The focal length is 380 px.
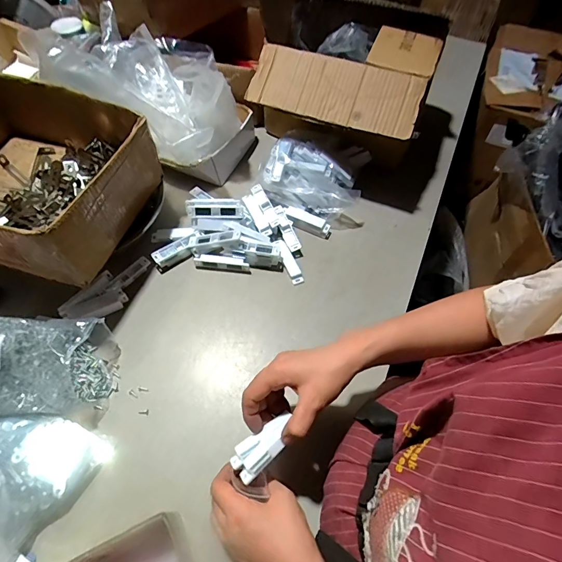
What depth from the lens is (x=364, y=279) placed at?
660 millimetres

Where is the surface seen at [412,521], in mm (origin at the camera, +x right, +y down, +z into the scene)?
(93, 170, 266)

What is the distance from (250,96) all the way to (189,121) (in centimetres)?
12.6

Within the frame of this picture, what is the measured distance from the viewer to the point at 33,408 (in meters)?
0.49

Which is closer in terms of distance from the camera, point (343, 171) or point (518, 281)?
point (518, 281)

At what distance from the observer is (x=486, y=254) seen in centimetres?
96.8

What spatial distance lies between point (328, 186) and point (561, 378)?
1.691ft

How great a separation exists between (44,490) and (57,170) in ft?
1.44

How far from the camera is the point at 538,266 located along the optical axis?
763 mm

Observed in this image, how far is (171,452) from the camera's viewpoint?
0.50m

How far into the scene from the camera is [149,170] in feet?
1.94

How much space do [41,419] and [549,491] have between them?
529mm

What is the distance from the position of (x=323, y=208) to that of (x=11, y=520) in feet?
2.01

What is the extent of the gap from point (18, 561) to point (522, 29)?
1744 millimetres

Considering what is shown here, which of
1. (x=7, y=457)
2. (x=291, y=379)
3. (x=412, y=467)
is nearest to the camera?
(x=412, y=467)

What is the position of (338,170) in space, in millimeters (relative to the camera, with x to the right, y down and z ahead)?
(105, -204, 689)

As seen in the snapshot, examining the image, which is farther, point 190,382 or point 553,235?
point 553,235

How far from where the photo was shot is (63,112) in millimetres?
607

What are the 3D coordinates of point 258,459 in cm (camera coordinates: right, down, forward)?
(-2.3, 18.7, 39.2)

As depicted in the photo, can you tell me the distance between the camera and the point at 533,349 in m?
0.26

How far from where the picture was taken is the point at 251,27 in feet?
2.72

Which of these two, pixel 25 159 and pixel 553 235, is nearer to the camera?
pixel 25 159

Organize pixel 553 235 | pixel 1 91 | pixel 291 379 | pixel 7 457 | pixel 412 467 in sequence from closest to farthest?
pixel 412 467, pixel 291 379, pixel 7 457, pixel 1 91, pixel 553 235
